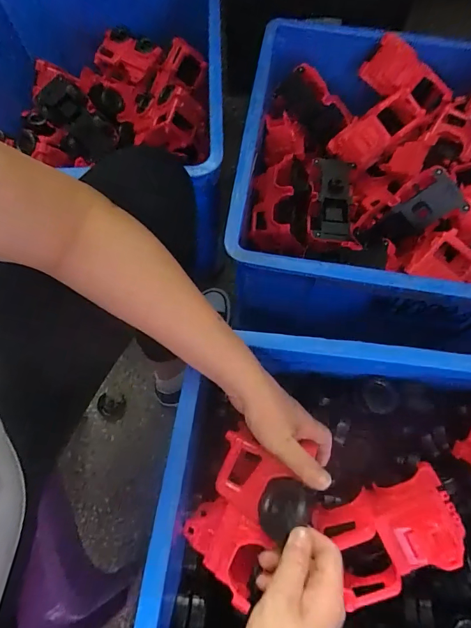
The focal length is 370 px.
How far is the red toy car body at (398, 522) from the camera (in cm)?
40.1
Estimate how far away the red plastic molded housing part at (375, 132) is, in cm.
64.0
